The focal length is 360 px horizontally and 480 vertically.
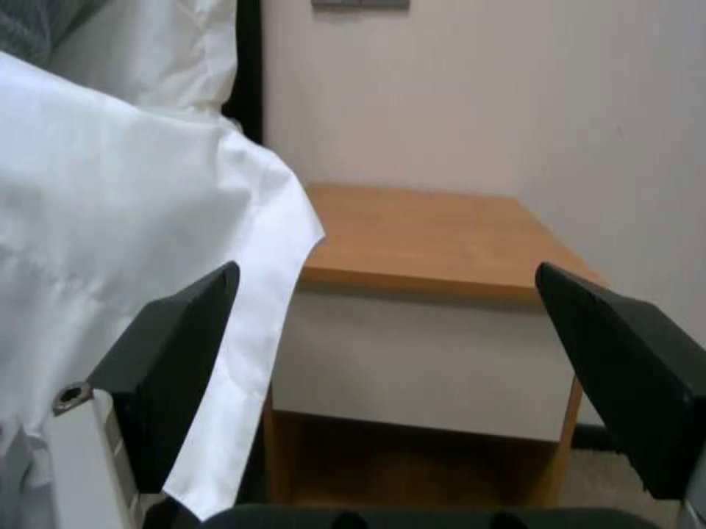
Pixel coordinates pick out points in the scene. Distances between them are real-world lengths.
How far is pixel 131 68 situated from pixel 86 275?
39.7cm

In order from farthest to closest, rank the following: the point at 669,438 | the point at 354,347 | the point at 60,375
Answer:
the point at 354,347, the point at 60,375, the point at 669,438

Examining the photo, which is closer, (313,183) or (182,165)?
(182,165)

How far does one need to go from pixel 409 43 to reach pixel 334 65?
5.42 inches

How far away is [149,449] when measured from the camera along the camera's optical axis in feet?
0.240

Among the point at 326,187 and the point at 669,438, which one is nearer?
the point at 669,438

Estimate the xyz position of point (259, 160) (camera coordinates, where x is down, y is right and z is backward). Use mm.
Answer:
(-35, -43, -165)

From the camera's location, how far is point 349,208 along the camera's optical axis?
0.578m

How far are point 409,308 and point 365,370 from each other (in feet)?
0.269

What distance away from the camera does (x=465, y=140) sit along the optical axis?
2.196 feet

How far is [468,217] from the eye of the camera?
1.831 ft

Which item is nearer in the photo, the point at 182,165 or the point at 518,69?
the point at 182,165

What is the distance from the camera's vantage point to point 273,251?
0.148 m

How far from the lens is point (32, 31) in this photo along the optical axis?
32.7 cm

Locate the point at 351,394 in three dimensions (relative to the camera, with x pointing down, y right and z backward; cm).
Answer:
(12.2, -0.4, -44.5)

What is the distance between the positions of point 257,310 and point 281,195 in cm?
4.0

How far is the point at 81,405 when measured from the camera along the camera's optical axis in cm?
6.6

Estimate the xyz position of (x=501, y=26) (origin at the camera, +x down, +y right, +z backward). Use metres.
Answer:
(-0.305, 0.252, -0.615)

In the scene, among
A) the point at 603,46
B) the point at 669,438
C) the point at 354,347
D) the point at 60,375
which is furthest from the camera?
the point at 603,46

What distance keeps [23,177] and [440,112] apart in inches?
24.73

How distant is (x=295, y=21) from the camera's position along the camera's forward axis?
64.7 cm

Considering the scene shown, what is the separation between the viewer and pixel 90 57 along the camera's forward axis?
425 millimetres

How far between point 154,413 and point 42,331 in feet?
0.329
